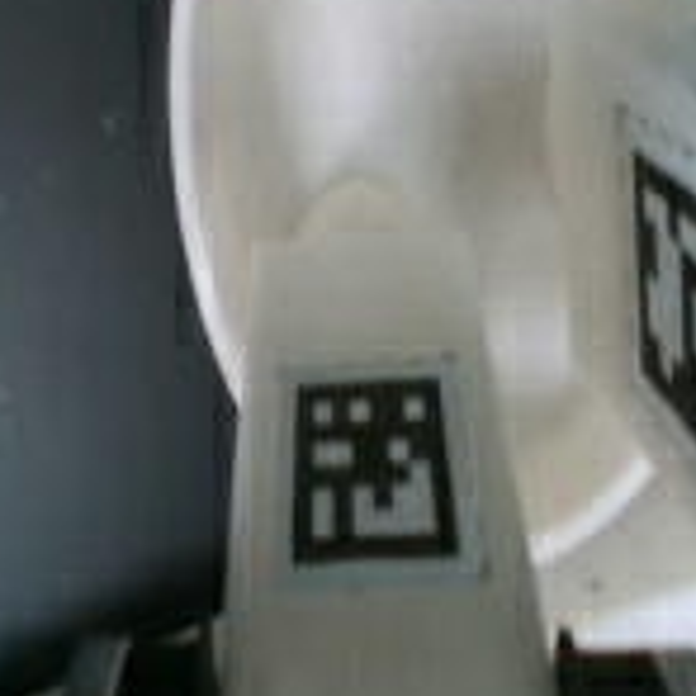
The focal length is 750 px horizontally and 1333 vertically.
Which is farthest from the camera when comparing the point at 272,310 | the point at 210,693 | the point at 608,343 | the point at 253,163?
the point at 253,163

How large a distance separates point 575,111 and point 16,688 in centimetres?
15.9

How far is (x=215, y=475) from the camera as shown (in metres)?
0.18

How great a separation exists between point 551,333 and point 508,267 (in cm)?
1.2

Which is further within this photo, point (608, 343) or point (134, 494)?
point (134, 494)

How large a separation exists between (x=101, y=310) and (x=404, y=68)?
0.247 feet

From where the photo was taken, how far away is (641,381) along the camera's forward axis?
11.4 cm

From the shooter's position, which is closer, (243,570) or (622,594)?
(243,570)

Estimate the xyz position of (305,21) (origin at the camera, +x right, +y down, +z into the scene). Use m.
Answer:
(-0.008, -0.036, 0.145)

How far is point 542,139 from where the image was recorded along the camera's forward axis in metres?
0.15

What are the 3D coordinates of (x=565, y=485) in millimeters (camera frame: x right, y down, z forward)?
(43, 15, 149)

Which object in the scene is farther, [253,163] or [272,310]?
[253,163]

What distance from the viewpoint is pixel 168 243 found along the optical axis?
165mm

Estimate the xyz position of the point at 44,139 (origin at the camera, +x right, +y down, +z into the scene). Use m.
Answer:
(-0.065, -0.025, 0.160)

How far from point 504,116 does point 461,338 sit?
0.206ft

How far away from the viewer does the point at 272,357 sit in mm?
93

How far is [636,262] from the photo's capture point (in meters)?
0.11

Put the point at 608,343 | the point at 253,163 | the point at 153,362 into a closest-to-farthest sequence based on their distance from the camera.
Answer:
the point at 608,343 < the point at 253,163 < the point at 153,362

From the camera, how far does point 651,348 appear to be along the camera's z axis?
10.9 cm

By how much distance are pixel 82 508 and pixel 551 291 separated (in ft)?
0.37

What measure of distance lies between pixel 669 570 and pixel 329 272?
0.09 m

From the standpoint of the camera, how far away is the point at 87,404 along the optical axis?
0.17m

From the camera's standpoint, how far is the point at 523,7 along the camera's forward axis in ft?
0.47
